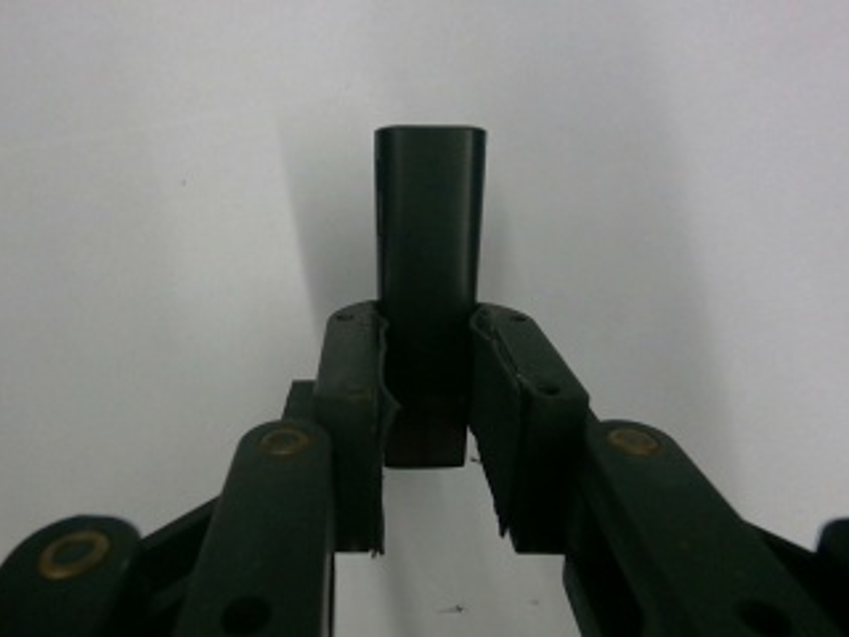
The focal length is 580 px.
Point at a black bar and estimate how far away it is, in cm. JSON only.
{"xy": [428, 155], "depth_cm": 8.4}
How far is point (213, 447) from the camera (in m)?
0.130
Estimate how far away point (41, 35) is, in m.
0.126
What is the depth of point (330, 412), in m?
0.073
